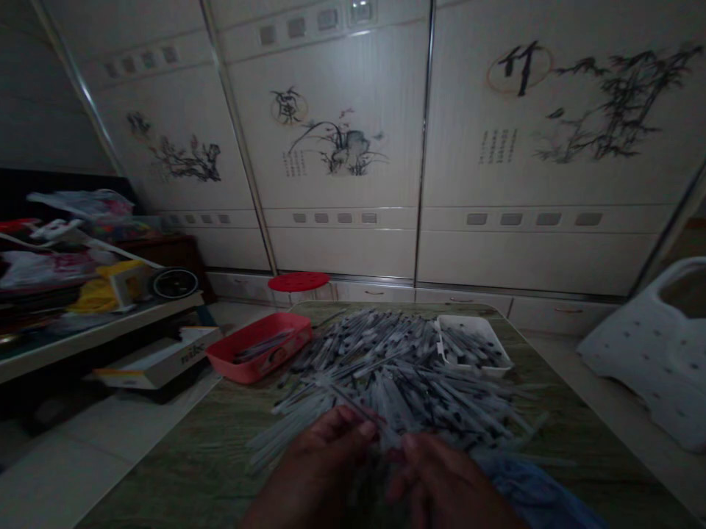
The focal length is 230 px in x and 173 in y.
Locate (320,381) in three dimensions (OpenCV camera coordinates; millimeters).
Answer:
(-61, 298, 447)

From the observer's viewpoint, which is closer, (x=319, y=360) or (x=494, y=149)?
(x=319, y=360)

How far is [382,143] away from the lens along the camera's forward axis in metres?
1.124

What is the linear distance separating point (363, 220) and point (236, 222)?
933mm

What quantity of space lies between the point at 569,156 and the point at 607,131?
132 millimetres

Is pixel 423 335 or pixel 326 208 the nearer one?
pixel 423 335

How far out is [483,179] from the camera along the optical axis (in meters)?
0.999

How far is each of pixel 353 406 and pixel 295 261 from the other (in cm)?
149.1

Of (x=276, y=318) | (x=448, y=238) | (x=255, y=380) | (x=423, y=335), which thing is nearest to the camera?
(x=255, y=380)

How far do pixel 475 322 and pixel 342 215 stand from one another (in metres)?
1.041

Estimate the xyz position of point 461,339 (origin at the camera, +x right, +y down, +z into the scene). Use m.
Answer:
(0.240, 0.219, 0.487)

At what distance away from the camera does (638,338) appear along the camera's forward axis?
2.757 feet

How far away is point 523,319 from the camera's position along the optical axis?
118.3cm

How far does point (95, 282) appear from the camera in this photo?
117.1 cm

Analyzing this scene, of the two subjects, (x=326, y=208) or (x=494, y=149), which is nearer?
(x=494, y=149)

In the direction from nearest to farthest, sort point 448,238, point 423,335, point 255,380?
point 255,380 → point 423,335 → point 448,238

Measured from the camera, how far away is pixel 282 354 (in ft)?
1.695

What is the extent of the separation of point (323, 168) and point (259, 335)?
114.0 centimetres

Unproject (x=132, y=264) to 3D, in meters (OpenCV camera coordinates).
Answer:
(-1.004, 0.003, 1.196)

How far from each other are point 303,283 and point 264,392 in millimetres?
859

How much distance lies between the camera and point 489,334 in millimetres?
522

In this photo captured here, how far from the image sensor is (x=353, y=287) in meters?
1.514

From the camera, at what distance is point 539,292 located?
1.129 metres
